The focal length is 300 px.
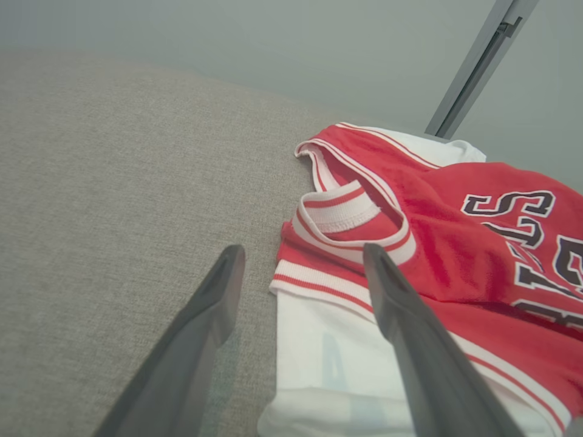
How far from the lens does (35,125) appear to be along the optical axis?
0.223 m

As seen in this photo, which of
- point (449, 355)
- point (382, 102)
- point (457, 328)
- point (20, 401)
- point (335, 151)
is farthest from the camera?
point (382, 102)

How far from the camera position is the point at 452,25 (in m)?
0.524

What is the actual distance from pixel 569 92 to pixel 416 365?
800 millimetres

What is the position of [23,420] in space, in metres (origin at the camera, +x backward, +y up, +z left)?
(-0.106, -0.075, 0.099)

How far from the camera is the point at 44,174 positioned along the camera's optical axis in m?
0.188

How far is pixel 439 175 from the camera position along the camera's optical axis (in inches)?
9.37

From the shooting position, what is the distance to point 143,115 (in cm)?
25.8

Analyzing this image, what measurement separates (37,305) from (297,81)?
1.937 ft

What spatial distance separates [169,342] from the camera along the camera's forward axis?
0.069m

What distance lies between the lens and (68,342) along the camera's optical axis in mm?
126

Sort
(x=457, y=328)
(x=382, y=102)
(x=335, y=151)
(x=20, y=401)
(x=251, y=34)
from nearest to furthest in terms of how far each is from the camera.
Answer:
(x=20, y=401)
(x=457, y=328)
(x=335, y=151)
(x=251, y=34)
(x=382, y=102)

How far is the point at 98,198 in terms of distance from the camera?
181mm

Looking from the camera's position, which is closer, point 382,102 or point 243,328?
point 243,328

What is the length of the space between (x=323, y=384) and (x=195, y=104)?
26.7cm

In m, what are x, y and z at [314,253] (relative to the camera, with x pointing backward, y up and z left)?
(-0.163, -0.020, -0.013)

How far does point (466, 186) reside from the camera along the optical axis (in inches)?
9.25

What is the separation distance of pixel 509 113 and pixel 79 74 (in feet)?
2.476

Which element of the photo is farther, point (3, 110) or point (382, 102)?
point (382, 102)

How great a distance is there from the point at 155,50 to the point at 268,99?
0.397m

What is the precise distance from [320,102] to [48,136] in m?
0.517

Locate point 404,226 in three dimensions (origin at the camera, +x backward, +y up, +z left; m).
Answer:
(-0.157, -0.004, -0.061)

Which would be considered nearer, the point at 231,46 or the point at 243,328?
the point at 243,328
